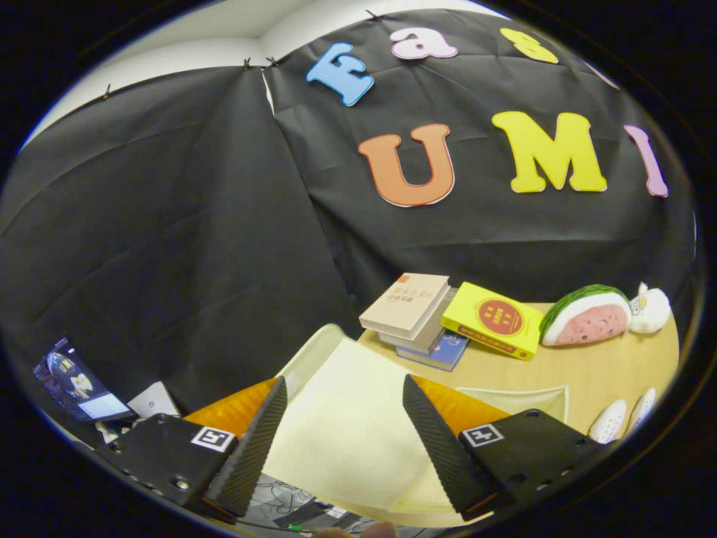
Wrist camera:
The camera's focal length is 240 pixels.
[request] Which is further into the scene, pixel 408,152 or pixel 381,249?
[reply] From the camera's viewpoint, the farther of pixel 408,152 and pixel 381,249 is pixel 381,249.
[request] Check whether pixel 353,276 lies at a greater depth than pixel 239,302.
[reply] Yes.
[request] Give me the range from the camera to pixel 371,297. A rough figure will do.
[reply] The camera is separated from pixel 371,297 by 1079 millimetres.
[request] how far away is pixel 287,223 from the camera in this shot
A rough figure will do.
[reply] The estimated depth of pixel 287,223 from the camera is 853 millimetres.
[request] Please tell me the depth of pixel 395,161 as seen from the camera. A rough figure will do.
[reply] The distance from the camera to pixel 395,161 comes out to 764 millimetres.
